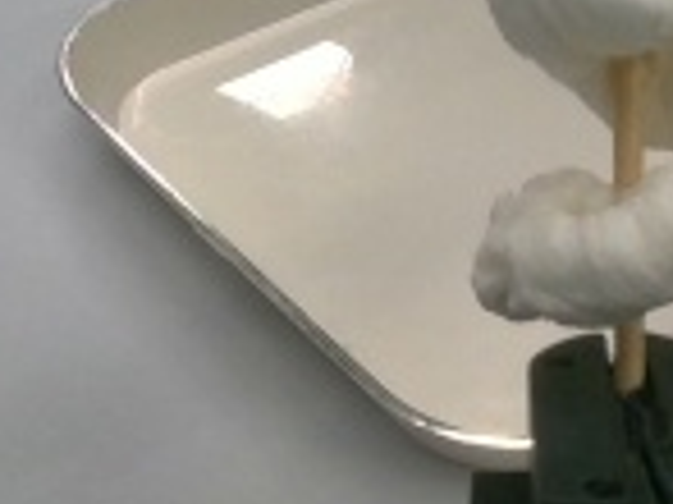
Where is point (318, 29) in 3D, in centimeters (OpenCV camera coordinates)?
(-0.3, -5.5, 26.0)

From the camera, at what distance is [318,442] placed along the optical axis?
17.7 cm

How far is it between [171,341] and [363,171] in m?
0.058

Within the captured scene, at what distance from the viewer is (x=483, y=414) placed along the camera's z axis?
0.582 ft

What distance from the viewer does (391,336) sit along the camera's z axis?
19.0 centimetres

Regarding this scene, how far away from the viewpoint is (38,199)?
221mm

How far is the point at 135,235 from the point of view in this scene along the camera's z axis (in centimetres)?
21.3

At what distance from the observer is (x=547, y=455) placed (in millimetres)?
82

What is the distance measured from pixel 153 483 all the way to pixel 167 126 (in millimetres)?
91

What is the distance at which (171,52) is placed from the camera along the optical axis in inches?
9.73

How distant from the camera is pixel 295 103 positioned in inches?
9.44

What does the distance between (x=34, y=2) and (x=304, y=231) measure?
106 mm

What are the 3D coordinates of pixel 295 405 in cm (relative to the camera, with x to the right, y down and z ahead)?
(-0.7, 2.8, 18.2)

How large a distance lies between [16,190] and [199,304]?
5.0cm

